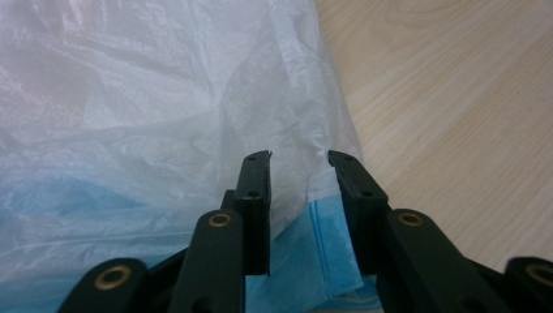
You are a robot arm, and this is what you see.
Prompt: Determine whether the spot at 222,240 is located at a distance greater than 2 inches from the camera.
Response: Yes.

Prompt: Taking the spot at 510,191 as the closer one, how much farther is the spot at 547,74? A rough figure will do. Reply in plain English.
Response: Around 1 inch deeper.

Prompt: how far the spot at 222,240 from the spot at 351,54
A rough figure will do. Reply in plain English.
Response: Roughly 6 inches in a straight line.

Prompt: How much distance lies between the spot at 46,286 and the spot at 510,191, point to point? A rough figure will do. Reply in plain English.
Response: It's about 7 inches.

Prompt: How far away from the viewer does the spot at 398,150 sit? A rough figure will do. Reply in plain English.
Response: Close to 5 inches.

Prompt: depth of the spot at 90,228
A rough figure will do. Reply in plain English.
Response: Depth: 4 inches.

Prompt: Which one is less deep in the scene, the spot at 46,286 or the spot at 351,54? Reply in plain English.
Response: Pretty sure it's the spot at 46,286.

